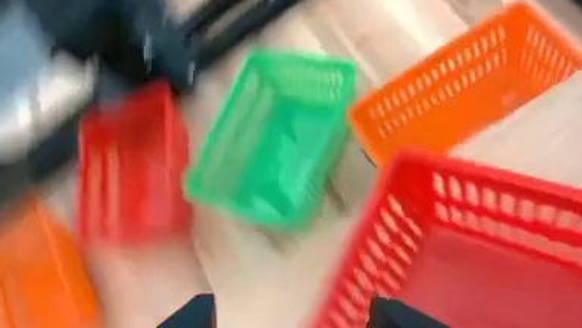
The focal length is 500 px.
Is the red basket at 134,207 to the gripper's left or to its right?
Left
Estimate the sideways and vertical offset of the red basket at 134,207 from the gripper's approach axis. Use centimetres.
Left by 13.5 centimetres / down by 11.3 centimetres
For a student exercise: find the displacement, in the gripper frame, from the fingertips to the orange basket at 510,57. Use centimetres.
Right by 20.2 centimetres / up by 4.4 centimetres / forward by 32.9 centimetres
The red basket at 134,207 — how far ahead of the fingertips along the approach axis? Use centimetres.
41.1 centimetres
